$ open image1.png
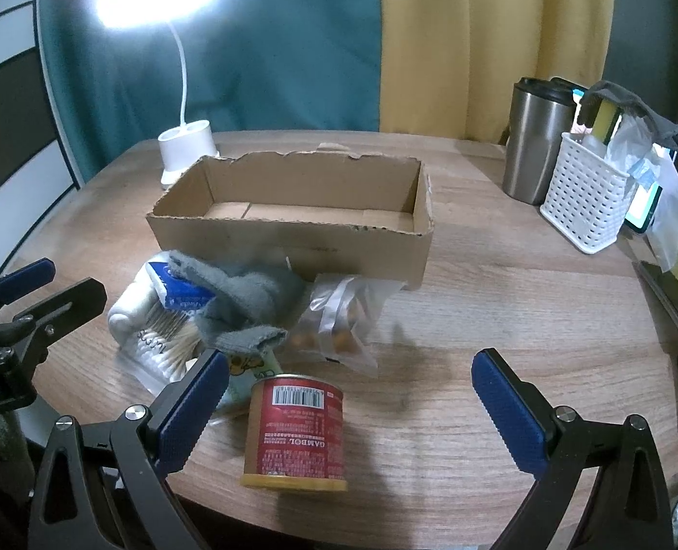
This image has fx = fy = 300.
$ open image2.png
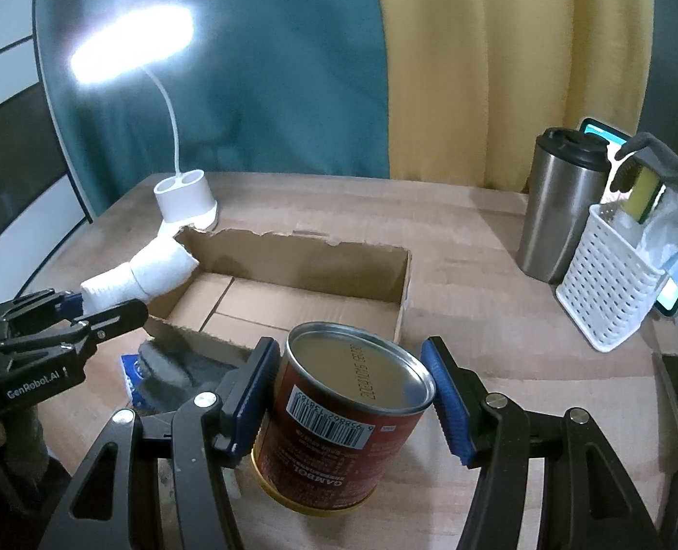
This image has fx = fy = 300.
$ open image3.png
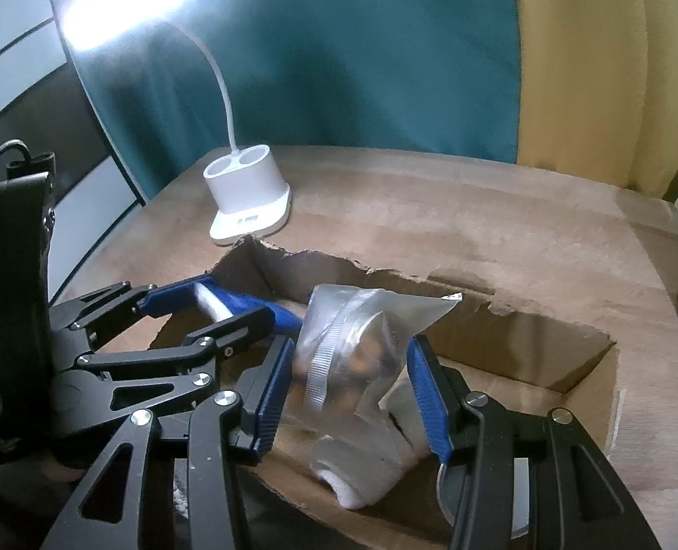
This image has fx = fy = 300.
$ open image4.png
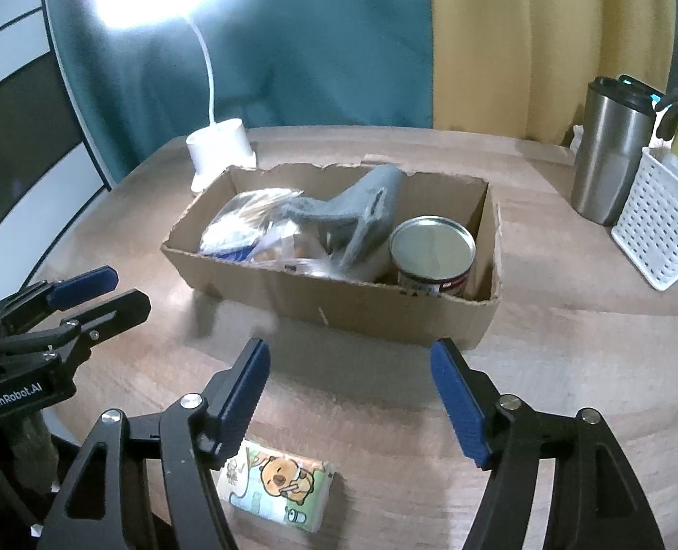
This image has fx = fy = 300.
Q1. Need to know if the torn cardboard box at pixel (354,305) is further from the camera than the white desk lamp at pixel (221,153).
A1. no

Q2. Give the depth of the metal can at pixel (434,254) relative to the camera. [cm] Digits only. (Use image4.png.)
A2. 17.3

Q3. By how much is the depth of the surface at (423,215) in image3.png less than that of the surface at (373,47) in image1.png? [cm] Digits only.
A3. 9.8

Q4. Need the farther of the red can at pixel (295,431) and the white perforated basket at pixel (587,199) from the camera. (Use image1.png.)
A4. white perforated basket

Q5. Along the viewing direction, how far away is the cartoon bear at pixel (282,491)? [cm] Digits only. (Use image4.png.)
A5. 13.1

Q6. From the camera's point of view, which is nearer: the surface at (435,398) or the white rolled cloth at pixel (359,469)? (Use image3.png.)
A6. surface at (435,398)

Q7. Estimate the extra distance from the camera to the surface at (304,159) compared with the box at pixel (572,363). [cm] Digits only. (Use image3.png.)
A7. 31.8

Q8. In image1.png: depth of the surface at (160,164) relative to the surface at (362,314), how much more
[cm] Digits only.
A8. 27.5

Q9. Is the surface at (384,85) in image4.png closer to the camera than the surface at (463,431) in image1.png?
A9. no

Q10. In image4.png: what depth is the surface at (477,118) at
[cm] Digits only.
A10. 40.1

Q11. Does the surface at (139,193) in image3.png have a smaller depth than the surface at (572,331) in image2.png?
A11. no

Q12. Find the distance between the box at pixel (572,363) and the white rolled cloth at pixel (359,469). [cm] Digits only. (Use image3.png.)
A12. 12.7

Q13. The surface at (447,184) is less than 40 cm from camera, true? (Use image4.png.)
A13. yes

